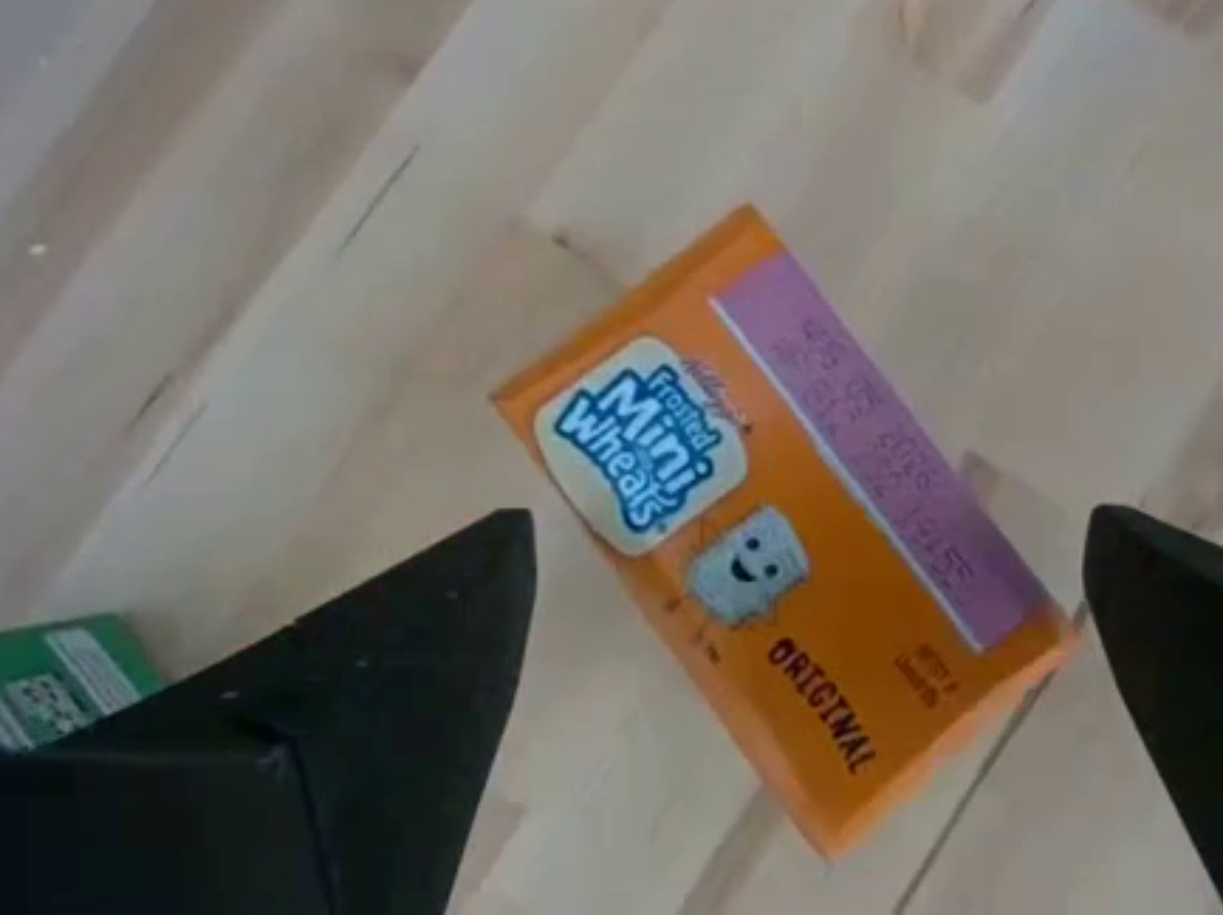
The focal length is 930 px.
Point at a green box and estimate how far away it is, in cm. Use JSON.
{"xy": [1, 690], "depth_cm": 18.3}
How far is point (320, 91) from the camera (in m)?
0.246
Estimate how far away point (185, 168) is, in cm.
24.4
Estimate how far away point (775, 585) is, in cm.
11.1
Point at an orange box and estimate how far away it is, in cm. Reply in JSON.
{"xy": [860, 622], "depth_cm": 11.0}
